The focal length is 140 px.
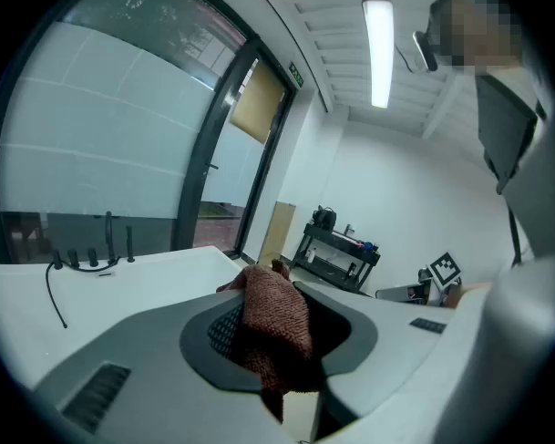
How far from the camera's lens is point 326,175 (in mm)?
1919

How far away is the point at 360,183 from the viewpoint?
181.8cm

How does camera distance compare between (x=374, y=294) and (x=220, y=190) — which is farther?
(x=374, y=294)

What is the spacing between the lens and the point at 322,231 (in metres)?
1.668

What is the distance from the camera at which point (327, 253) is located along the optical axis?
6.535 feet

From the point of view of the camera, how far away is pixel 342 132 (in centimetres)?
178.6

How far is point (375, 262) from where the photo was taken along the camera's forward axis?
1.354 metres

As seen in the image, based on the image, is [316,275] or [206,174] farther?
[316,275]

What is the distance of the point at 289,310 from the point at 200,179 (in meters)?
1.277

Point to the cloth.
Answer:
(276, 329)

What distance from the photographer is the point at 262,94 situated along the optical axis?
1153 millimetres

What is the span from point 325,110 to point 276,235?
2152 mm

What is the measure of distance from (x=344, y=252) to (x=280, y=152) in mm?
1443

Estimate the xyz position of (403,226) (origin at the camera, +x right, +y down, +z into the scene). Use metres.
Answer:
(1.781, 0.073, 1.568)

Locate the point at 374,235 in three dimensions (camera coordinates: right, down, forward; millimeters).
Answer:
(1396, 203, 1765)

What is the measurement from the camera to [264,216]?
172.8 centimetres

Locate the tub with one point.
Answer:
(119,280)

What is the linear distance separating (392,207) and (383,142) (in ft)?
3.247

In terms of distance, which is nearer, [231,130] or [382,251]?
[231,130]
